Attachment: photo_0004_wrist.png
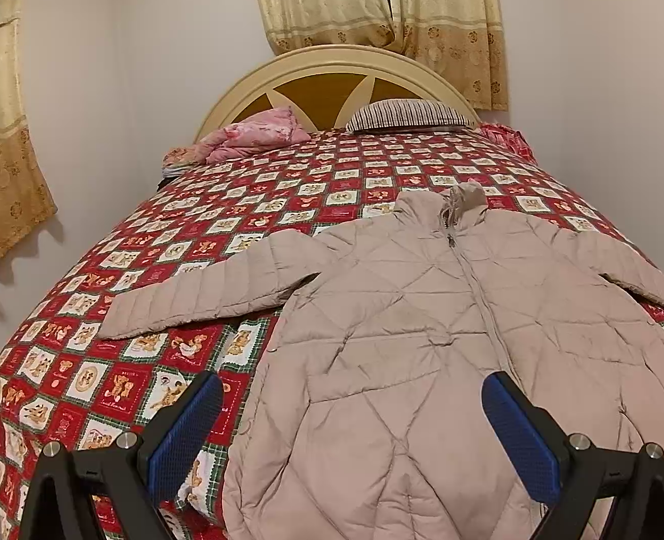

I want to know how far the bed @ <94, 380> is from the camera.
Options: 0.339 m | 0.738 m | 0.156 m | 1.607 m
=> 0.339 m
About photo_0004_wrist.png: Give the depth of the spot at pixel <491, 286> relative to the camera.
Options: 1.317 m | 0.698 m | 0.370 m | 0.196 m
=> 0.370 m
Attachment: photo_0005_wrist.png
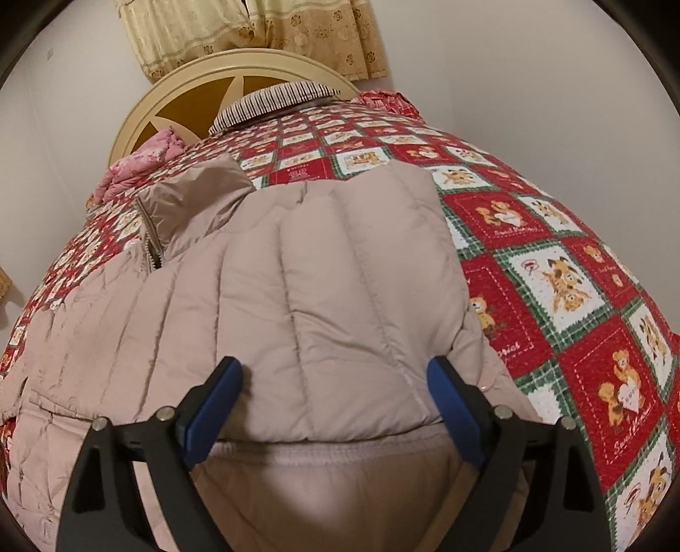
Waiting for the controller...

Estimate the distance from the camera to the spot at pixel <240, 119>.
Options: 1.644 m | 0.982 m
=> 0.982 m
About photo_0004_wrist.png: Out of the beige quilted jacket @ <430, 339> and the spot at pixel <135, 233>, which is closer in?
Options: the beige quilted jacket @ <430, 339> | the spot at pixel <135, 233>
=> the beige quilted jacket @ <430, 339>
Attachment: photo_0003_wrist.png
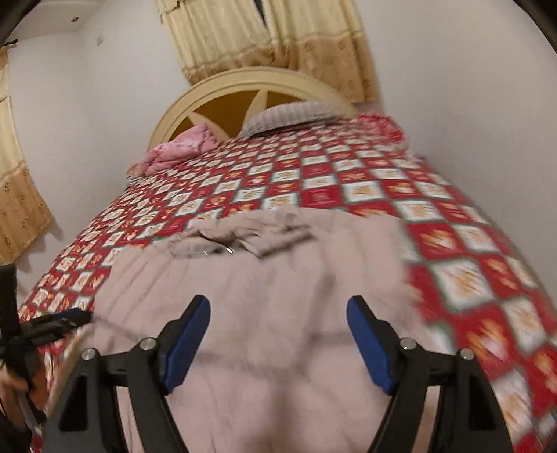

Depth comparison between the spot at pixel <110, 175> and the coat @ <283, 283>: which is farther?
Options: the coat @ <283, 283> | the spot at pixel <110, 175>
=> the spot at pixel <110, 175>
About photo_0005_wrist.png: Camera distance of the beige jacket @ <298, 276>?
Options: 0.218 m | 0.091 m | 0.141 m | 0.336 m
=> 0.141 m
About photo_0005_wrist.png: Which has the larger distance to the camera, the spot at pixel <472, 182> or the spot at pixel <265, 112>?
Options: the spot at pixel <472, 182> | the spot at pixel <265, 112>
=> the spot at pixel <265, 112>
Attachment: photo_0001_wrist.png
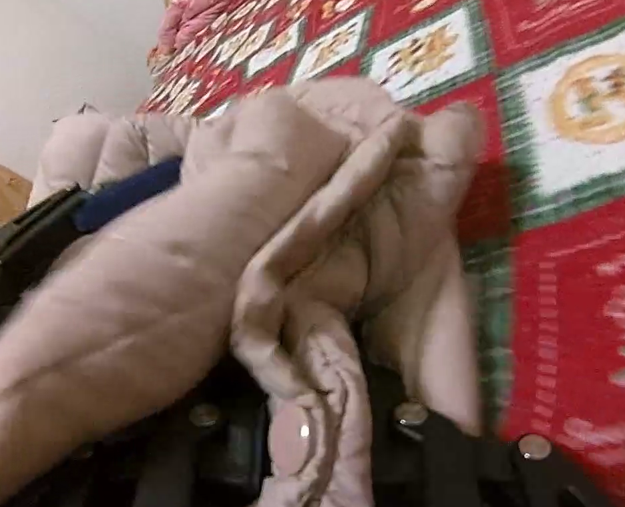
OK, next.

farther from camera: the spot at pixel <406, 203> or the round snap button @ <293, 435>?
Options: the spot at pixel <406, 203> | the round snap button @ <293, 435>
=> the spot at pixel <406, 203>
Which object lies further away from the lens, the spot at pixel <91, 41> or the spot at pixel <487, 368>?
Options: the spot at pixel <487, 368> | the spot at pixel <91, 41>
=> the spot at pixel <91, 41>
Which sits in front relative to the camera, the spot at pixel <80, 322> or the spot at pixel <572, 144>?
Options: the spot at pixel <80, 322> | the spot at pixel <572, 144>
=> the spot at pixel <80, 322>
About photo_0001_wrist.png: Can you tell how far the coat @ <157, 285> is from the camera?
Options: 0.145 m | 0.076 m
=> 0.076 m
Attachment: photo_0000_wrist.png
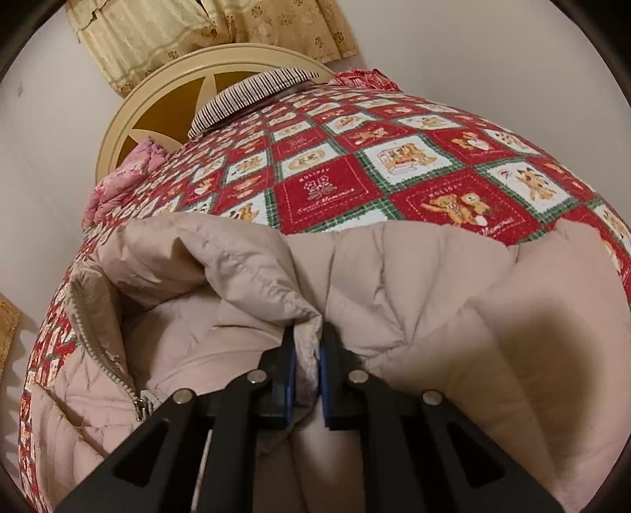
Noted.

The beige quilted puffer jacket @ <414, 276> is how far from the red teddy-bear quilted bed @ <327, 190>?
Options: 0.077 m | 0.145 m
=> 0.145 m
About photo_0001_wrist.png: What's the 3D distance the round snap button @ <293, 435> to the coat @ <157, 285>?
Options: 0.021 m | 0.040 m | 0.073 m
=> 0.040 m
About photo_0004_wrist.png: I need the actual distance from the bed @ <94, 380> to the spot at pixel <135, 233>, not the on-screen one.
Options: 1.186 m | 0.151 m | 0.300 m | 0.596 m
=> 0.596 m
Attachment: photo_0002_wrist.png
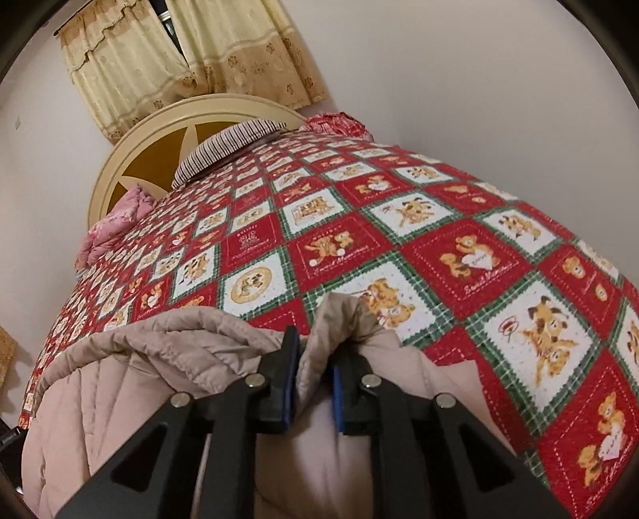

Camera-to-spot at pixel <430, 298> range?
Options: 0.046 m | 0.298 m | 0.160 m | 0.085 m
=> 0.160 m
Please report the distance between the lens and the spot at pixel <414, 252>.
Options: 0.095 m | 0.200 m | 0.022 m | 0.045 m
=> 0.200 m
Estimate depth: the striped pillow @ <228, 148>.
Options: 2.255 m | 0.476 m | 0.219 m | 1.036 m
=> 1.036 m
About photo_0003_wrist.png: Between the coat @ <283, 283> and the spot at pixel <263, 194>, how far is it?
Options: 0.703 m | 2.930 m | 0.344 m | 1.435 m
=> 0.344 m
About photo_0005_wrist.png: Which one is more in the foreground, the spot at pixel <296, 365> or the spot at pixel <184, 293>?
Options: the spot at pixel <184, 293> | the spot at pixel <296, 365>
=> the spot at pixel <296, 365>
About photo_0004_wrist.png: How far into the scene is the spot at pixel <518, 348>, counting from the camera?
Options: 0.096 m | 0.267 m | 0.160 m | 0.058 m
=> 0.267 m
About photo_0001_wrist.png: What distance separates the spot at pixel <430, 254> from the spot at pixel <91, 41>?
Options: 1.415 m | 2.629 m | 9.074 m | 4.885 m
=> 2.629 m
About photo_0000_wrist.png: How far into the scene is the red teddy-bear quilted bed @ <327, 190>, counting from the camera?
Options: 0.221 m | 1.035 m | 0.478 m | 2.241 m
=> 0.221 m
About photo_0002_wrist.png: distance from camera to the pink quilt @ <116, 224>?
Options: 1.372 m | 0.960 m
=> 0.960 m
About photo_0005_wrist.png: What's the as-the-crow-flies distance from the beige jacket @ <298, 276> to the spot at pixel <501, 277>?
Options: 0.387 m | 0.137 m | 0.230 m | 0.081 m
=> 0.137 m
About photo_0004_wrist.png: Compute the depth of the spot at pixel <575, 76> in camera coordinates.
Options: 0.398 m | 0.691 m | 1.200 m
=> 1.200 m
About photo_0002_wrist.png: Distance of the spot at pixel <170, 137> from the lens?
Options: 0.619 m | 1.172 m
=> 1.172 m
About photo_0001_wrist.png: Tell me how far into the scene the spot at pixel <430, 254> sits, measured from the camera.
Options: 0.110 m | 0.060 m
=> 0.110 m
